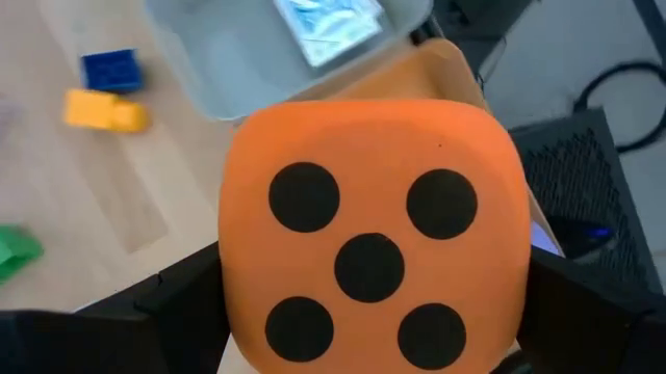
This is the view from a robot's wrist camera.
Q: What is the depth value of point <244, 160> in centimeters?
A: 7.7 centimetres.
Q: Need depth of point <137, 192> from the camera. Use centimeters.
A: Roughly 32.4 centimetres.
Q: Need depth of point <93, 58> from the camera. Use centimeters.
A: Somewhere near 29.7 centimetres.
